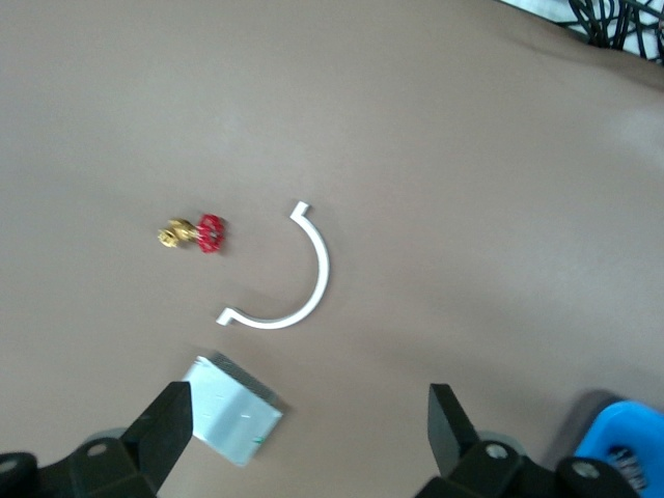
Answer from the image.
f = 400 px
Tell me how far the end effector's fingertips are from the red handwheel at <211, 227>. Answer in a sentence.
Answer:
The red handwheel at <211, 227> sits 39.2 centimetres from the gripper's fingertips.
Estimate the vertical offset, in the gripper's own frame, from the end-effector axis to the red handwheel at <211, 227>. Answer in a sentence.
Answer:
The up/down offset of the red handwheel at <211, 227> from the tool axis, in the gripper frame, is 6.4 centimetres up.
